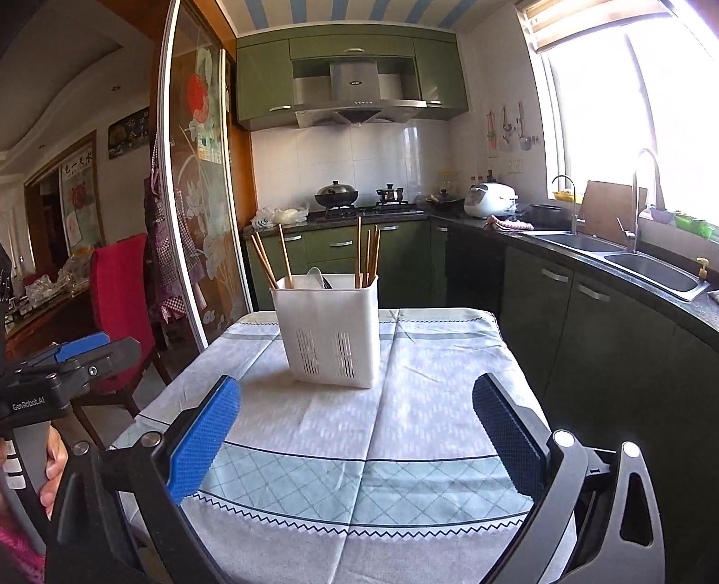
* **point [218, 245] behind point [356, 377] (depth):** 0.98 metres
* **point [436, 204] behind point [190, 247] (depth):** 0.94 metres
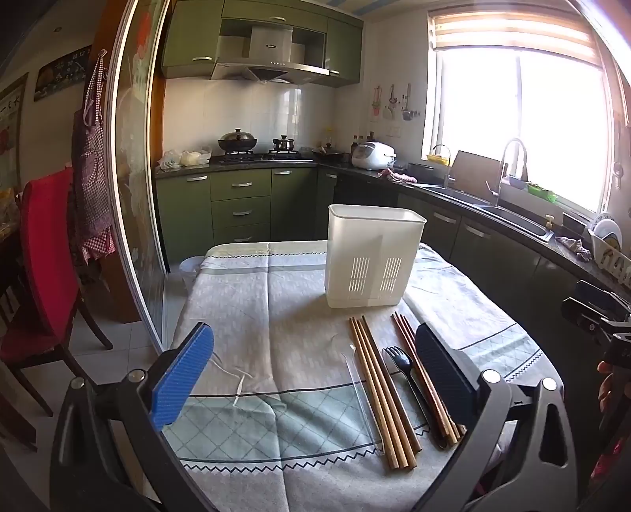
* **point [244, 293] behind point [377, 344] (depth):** 0.09 metres
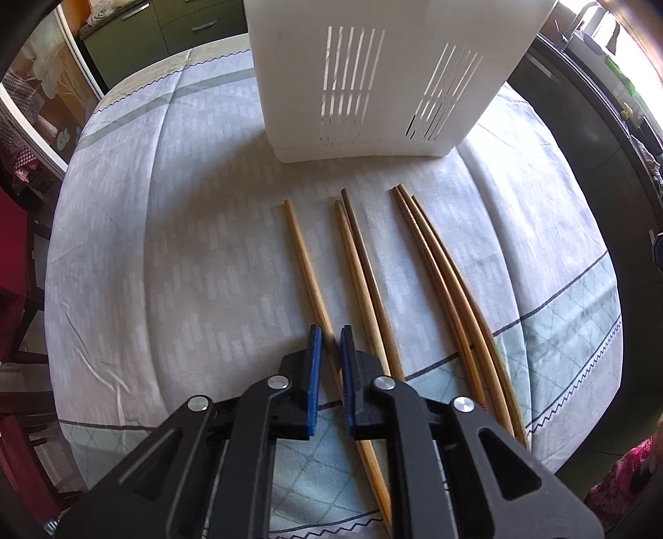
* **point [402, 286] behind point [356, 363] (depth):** 0.05 metres
